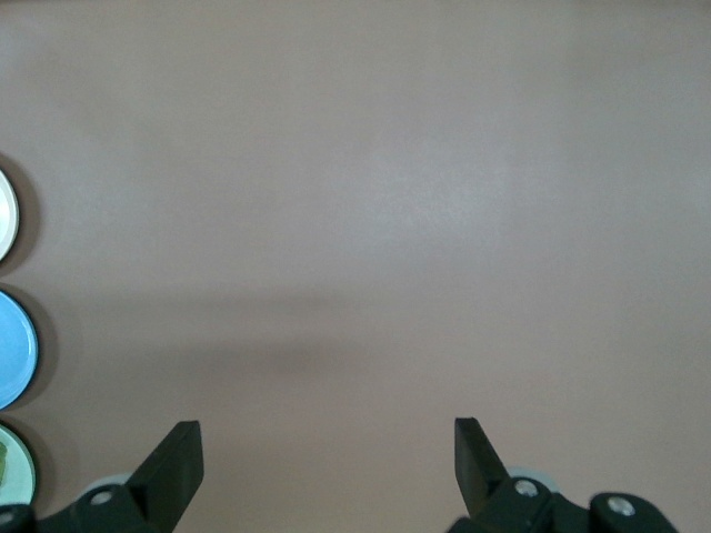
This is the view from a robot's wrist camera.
Distance of the point at (358, 492) from the lens? (Unit: centimetres) 65.3
Tell me the distance from the viewpoint to the point at (271, 403). (Unit: centimetres) 64.4
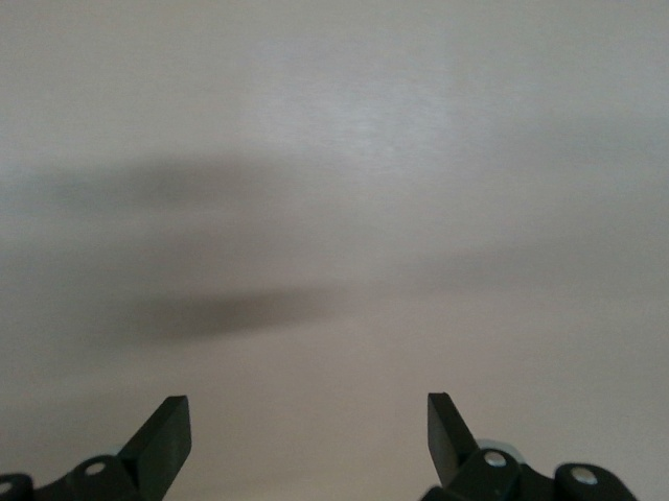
Distance of the point at (500, 212) from the lens? (Unit: centimetres) 30.8
Tell me the distance from the viewpoint to the point at (639, 475). (Unit: centimetres) 38.6
